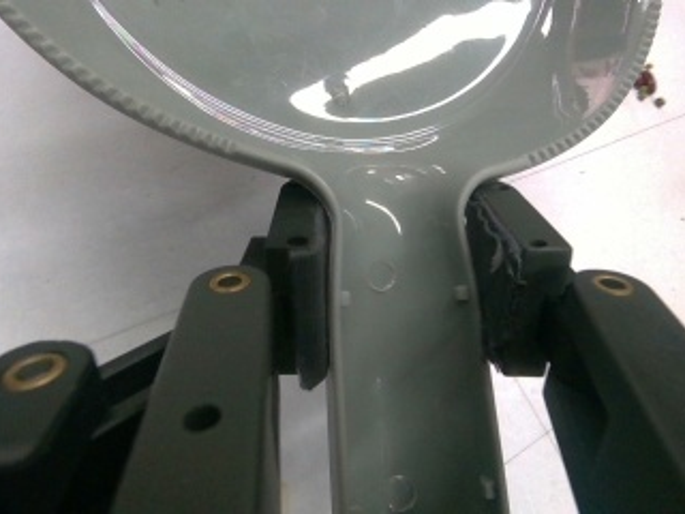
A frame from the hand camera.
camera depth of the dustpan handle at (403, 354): 3.5 in
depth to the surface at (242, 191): 6.7 in
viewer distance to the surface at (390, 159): 4.4 in
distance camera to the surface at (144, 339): 5.6 in
